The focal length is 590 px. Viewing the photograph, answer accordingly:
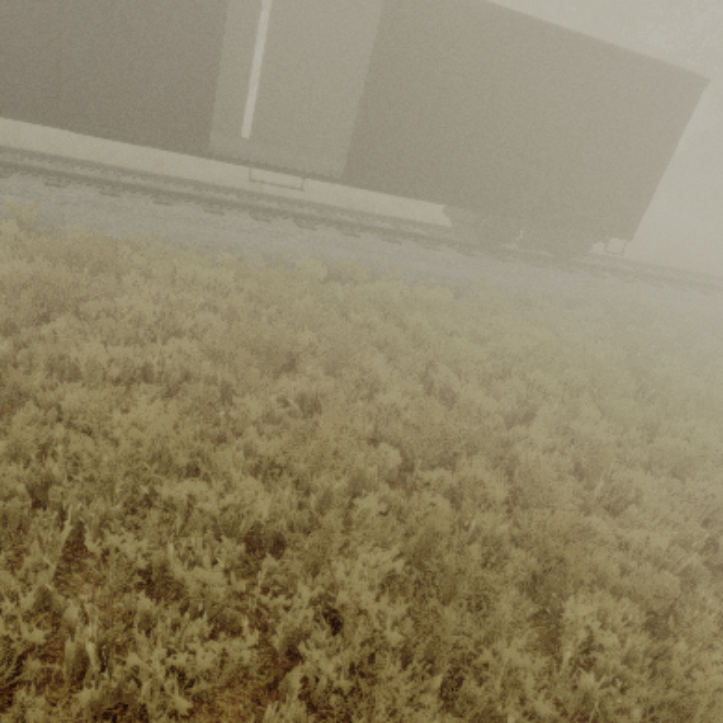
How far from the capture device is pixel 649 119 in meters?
14.4

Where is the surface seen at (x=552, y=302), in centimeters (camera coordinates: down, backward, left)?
(-127, -1375, -417)

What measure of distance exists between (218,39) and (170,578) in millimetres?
9566

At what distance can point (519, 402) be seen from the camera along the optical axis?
9.14 metres

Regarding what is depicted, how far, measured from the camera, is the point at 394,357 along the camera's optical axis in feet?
30.5

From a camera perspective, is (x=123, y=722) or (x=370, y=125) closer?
(x=123, y=722)

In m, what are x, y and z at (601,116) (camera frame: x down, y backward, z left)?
(-5.30, -13.88, -5.14)

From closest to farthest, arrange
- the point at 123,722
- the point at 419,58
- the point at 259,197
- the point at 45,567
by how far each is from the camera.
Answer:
the point at 123,722 < the point at 45,567 < the point at 419,58 < the point at 259,197

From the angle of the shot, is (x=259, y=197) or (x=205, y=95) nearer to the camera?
(x=205, y=95)

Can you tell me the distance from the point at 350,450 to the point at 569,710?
276 cm

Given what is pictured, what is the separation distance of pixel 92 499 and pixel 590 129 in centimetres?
1328

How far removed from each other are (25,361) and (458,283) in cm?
934

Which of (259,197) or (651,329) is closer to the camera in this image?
(651,329)

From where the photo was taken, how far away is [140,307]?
7.42 meters

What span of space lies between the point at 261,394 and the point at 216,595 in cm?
279

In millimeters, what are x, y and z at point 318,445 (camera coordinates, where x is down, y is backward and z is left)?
(808, -5613, 429)

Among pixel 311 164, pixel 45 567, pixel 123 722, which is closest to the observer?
pixel 123 722

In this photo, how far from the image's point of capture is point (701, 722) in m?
4.05

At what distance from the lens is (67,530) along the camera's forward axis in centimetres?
406

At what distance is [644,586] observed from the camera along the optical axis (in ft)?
17.8

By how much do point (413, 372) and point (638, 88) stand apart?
9697 millimetres

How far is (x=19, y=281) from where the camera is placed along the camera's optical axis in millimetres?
7506

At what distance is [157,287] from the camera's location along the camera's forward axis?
8551 mm
